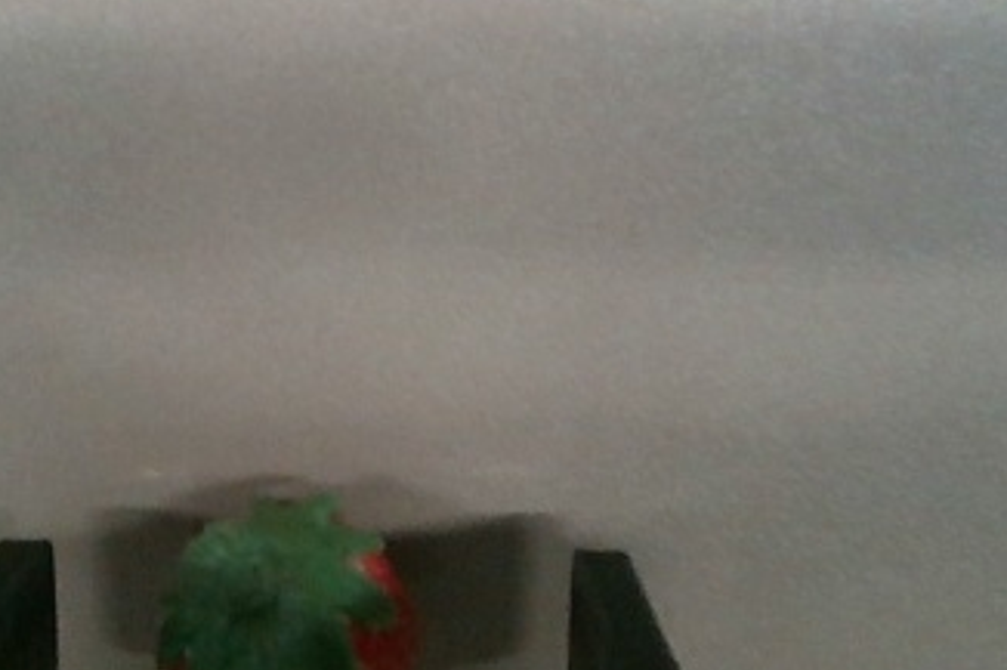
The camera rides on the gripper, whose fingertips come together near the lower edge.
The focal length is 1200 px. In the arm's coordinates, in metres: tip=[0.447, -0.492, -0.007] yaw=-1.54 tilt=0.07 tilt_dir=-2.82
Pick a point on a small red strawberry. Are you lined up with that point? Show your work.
Small red strawberry: at (291, 622)
Going straight down, the gripper lands at: (311, 641)
Gap right in the picture ≈ -0.001 m
Gap up in the picture ≈ 0.014 m
Picture right, in the arm's axes = (cos(yaw), sin(yaw)) = (cos(-1.54), sin(-1.54)) = (0.031, -1.000)
Picture up, in the arm's axes = (-sin(yaw), cos(yaw)) = (1.000, 0.031)
Move = gap right * picture right + gap up * picture up = -0.001 * (0.031, -1.000) + 0.014 * (1.000, 0.031) = (0.014, 0.001) m
Goal = tip + move = (0.447, -0.492) + (0.014, 0.001) = (0.461, -0.491) m
Length of the move = sqrt(0.014^2 + 0.001^2) = 0.014 m
Lined up (within 0.02 m)? 0.014 < 0.02, so yes
